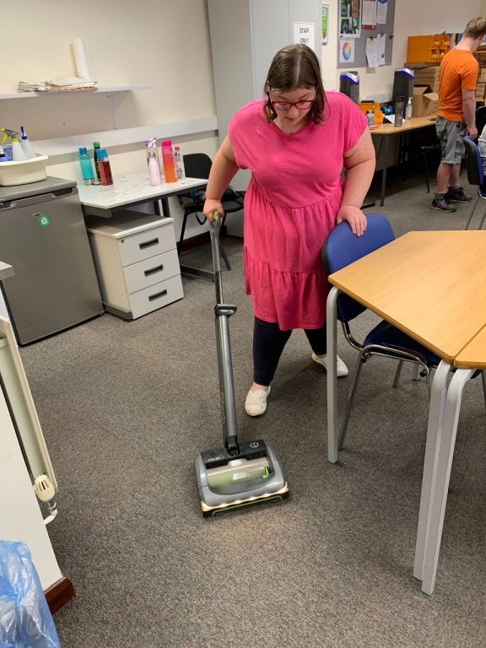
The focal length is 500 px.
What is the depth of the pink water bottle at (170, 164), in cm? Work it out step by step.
Opposite edges: (166, 139), (171, 183)
Actual size ≈ 28.5 cm
Apparent size = √((171 - 166)² + (183 - 139)²) = 44 px
Depth = focal length × actual size / apparent size = 500 × 28.5 / 44 = 323.9 cm
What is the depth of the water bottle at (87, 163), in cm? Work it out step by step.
Opposite edges: (82, 147), (89, 184)
Actual size ≈ 24.4 cm
Apparent size = √((89 - 82)² + (184 - 147)²) = 38 px
Depth = focal length × actual size / apparent size = 500 × 24.4 / 38 = 321.1 cm
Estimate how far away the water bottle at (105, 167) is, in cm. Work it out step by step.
Opposite edges: (100, 148), (107, 185)
Actual size ≈ 24.5 cm
Apparent size = √((107 - 100)² + (185 - 148)²) = 38 px
Depth = focal length × actual size / apparent size = 500 × 24.5 / 38 = 322.4 cm
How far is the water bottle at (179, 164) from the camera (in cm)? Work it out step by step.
Opposite edges: (177, 145), (181, 179)
Actual size ≈ 22.9 cm
Apparent size = √((181 - 177)² + (179 - 145)²) = 34 px
Depth = focal length × actual size / apparent size = 500 × 22.9 / 34 = 336.8 cm
